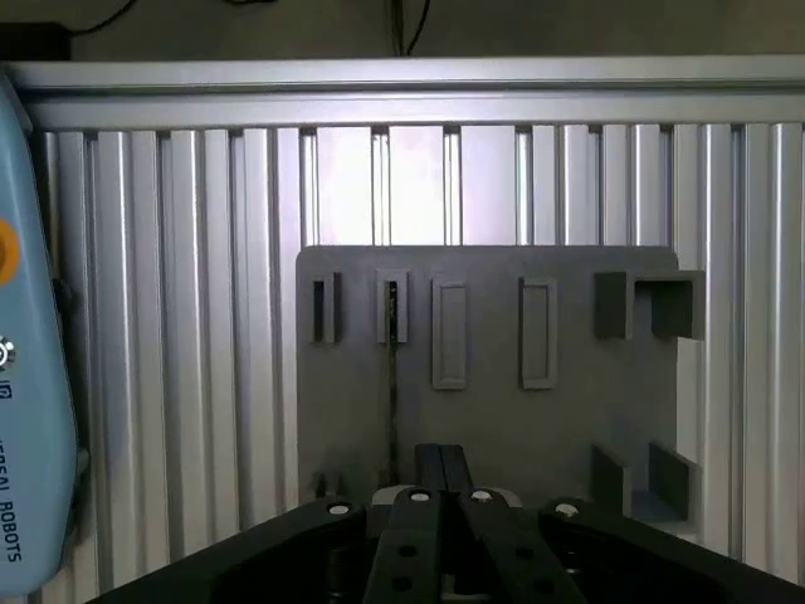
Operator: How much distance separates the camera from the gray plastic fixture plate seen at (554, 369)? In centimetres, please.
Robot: 25.9 cm
